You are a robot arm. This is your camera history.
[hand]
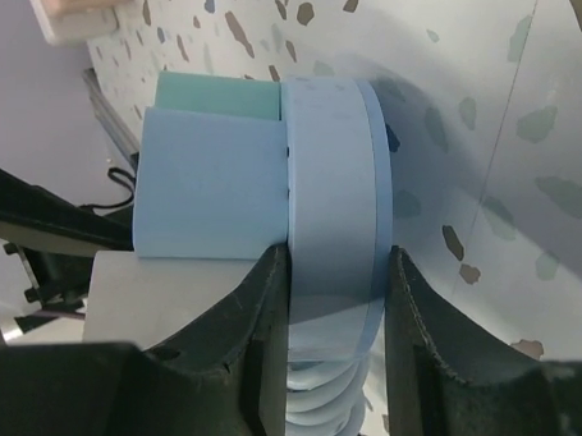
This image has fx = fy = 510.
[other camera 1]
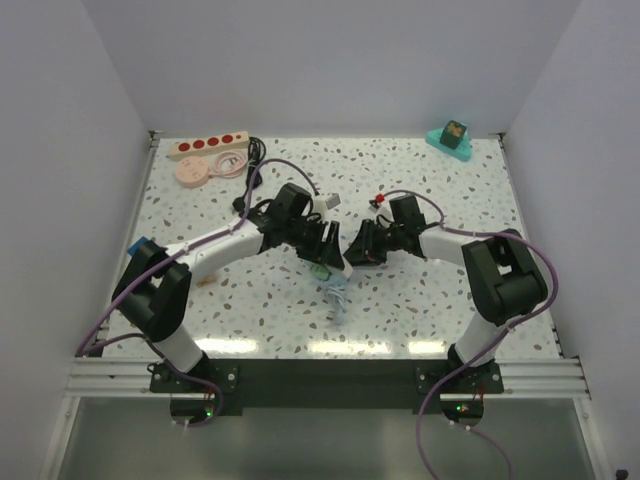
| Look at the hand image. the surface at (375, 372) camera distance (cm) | 28.1 |
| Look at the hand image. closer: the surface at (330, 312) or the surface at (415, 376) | surface at (415, 376) |
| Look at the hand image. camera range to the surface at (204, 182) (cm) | 14.6 |
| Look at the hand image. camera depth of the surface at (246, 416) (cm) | 6.1 |
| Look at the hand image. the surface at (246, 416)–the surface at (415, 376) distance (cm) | 2.2 |
